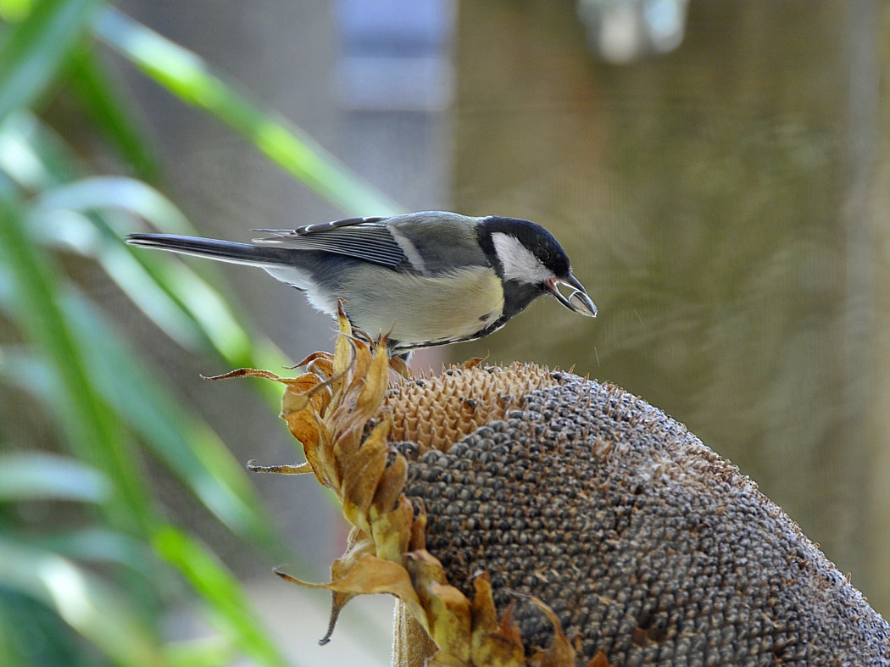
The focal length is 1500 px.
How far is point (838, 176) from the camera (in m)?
0.680
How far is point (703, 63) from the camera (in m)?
0.662
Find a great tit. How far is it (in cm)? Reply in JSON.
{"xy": [406, 273], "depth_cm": 44.9}
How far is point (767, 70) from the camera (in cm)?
66.2
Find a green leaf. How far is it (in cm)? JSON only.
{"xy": [240, 114], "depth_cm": 56.9}
